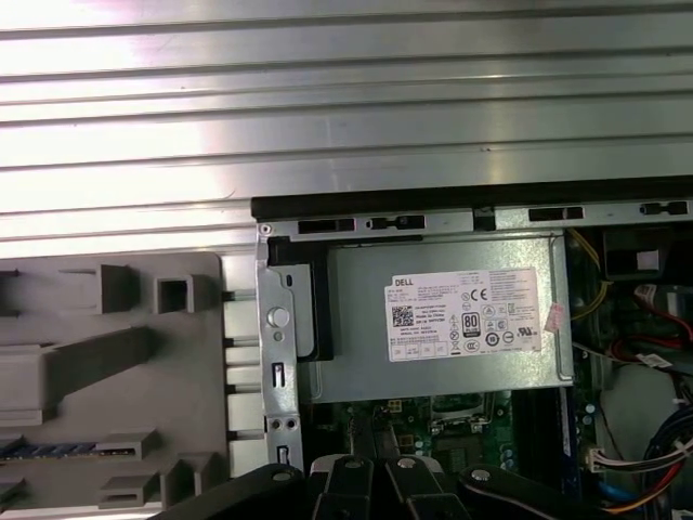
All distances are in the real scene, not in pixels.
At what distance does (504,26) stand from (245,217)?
289mm

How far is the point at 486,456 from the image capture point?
35.1cm

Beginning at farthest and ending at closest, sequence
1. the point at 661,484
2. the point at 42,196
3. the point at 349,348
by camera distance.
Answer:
the point at 42,196
the point at 661,484
the point at 349,348

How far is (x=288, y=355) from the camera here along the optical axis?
0.651ft

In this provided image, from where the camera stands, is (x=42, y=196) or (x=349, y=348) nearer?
(x=349, y=348)

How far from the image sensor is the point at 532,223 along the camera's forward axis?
207 mm

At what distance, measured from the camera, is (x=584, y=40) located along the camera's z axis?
15.13 inches

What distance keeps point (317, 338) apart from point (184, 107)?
27.7 cm

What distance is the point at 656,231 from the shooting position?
8.59 inches

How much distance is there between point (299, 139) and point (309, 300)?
0.217 m

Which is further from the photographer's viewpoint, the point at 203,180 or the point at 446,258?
the point at 203,180

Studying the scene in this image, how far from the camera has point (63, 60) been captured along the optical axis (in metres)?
0.373

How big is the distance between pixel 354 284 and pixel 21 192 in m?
0.335

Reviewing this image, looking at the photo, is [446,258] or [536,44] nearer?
[446,258]

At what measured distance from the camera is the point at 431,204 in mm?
204

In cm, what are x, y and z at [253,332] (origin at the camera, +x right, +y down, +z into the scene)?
(-8.0, 5.7, 36.9)

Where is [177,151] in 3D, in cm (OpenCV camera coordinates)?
(-14.9, -10.0, 37.3)

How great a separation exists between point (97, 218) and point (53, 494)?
0.234 meters

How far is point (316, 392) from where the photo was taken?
211mm

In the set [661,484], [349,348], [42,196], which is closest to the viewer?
[349,348]

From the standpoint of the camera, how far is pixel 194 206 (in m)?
0.371

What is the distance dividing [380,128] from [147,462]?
34.8 cm

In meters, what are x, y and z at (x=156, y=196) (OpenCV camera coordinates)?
(-0.166, -0.060, 0.371)
